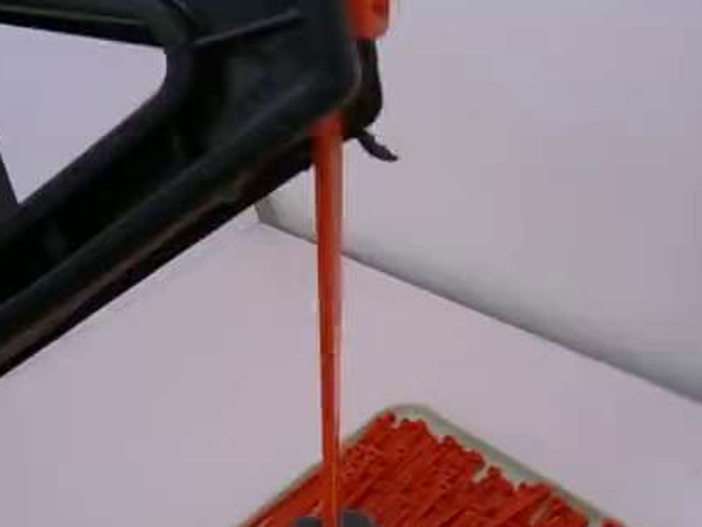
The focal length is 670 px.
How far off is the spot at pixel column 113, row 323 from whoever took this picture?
It's 78.7 centimeters away.

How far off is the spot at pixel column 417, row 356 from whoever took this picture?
It's 61.4 centimeters away.

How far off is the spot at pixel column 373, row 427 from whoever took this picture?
It's 53.6 centimeters away.

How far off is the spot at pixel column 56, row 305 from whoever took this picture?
It's 6.1 centimeters away.

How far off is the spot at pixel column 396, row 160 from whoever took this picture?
It's 67.5 centimeters away.

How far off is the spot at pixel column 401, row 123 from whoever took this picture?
It's 64.2 centimeters away.

